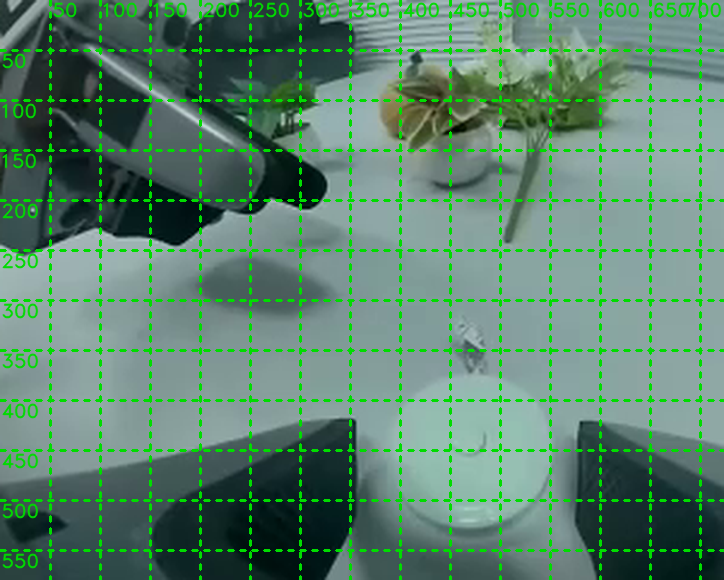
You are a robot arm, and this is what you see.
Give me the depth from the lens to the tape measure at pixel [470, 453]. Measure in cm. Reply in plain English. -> Roughly 10.3 cm from the viewpoint.
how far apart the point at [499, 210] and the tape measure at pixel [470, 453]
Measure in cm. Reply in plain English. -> Somewhere around 16.9 cm.
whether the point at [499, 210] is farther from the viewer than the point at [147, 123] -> yes
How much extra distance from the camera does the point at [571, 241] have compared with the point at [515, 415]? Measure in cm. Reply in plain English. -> The point at [571, 241] is 8.3 cm farther back.
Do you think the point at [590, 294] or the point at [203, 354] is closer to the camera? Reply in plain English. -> The point at [590, 294] is nearer the lens.
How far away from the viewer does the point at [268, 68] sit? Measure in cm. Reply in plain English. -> The point at [268, 68] sits about 98.2 cm away.
